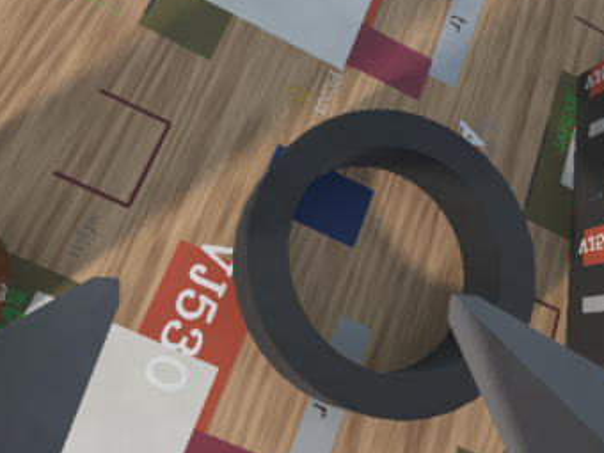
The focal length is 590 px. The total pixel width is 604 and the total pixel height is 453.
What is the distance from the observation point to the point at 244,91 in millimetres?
217

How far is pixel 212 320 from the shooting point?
19.7 centimetres

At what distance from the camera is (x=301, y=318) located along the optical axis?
18.1 centimetres

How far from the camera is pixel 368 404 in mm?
182

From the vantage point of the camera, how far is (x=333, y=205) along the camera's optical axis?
0.715 ft

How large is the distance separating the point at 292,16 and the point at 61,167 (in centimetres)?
10.5

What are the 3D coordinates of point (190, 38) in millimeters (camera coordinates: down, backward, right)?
(-70, -215, -41)

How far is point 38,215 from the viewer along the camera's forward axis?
187mm

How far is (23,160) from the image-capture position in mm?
189

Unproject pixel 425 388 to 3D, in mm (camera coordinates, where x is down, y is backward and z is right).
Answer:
(51, -188, 39)

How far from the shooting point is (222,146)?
210 mm

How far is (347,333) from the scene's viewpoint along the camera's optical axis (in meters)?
0.210

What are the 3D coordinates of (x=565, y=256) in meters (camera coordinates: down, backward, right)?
(0.012, -0.243, 0.106)
